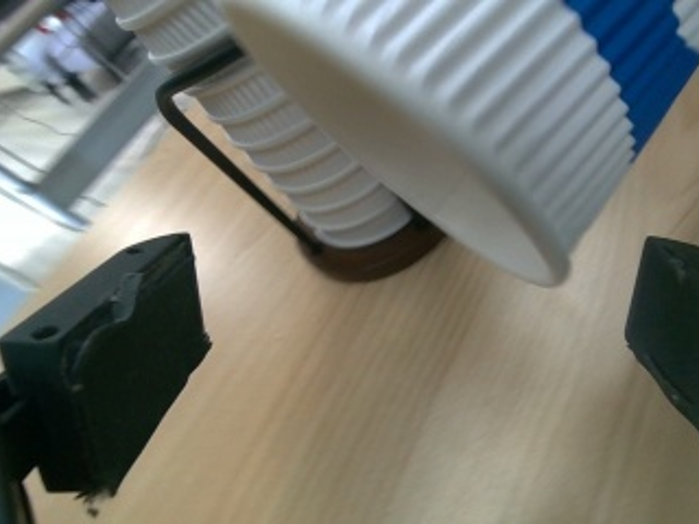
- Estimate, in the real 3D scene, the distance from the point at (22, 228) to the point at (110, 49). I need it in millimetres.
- The distance is about 1192 millimeters.
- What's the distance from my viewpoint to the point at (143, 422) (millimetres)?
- Depth: 77 millimeters.
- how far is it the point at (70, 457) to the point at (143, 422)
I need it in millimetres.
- Approximately 11 millimeters.
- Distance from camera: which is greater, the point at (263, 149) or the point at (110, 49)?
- The point at (110, 49) is further.
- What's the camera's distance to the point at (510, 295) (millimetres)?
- 199 millimeters.
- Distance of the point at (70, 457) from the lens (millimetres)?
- It's roughly 67 millimeters from the lens.
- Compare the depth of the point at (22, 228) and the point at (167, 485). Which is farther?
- The point at (22, 228), I'd say.
